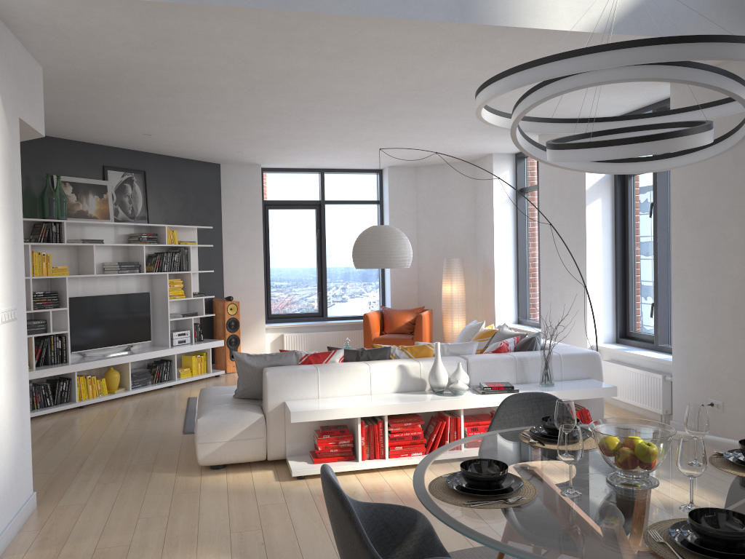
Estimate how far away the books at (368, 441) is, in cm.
484.0
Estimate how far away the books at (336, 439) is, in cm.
481.8
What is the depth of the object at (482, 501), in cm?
216.2
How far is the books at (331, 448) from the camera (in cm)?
481.2
